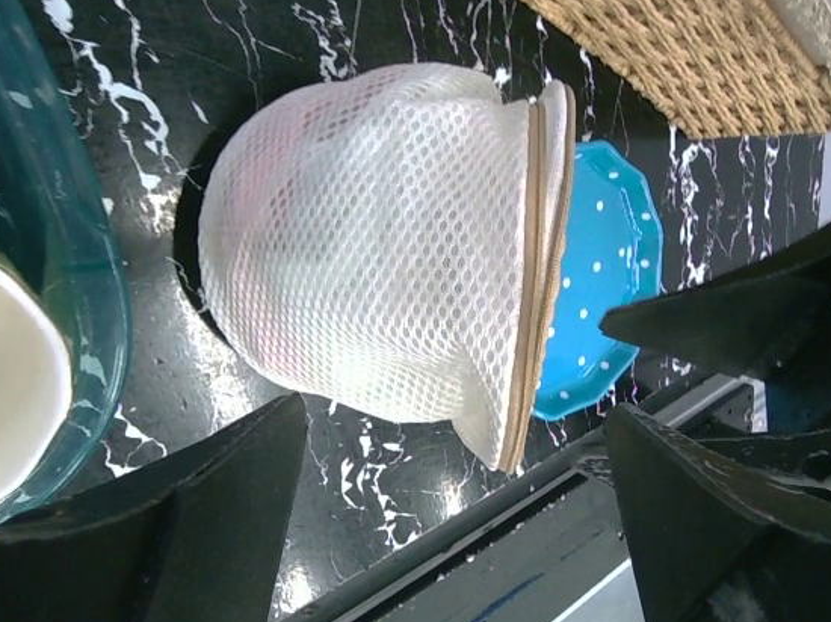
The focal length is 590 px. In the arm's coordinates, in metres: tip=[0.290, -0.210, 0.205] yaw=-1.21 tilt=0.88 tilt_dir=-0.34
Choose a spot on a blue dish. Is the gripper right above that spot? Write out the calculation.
Blue dish: pixel (612, 254)
Spot straight below the gripper: (283, 326)
Gap right in the picture ≈ 0.285 m
Gap up in the picture ≈ 0.008 m
Picture right, in the arm's axes = (cos(yaw), sin(yaw)) = (cos(-1.21), sin(-1.21)) = (0.353, -0.936)
Picture up, in the arm's axes = (-sin(yaw), cos(yaw)) = (0.936, 0.353)
Move = gap right × picture right + gap up × picture up = 0.285 × (0.353, -0.936) + 0.008 × (0.936, 0.353) = (0.108, -0.264) m
Target = tip + move = (0.290, -0.210) + (0.108, -0.264) = (0.398, -0.474) m
Length of the move = √(0.108² + (-0.264)²) = 0.285 m
Lined up (within 0.02 m)? 0.285 ≥ 0.02, so no
